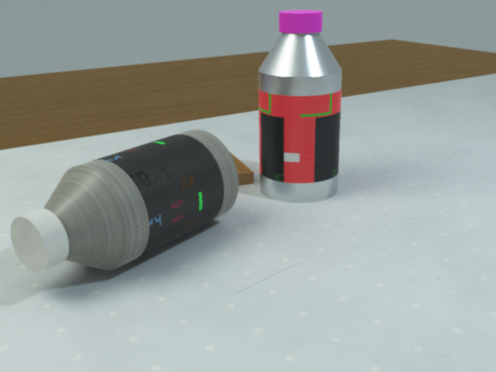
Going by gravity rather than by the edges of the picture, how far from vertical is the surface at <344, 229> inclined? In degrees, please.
90 degrees
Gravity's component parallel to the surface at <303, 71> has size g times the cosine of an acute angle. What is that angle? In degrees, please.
33 degrees
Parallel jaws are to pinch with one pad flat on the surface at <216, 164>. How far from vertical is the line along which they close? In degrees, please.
60 degrees
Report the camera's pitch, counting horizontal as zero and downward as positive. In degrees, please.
20 degrees
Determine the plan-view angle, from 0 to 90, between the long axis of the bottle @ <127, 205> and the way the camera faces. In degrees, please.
37 degrees
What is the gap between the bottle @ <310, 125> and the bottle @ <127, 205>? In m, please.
0.052 meters
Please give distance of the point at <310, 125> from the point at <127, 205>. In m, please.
0.153 meters
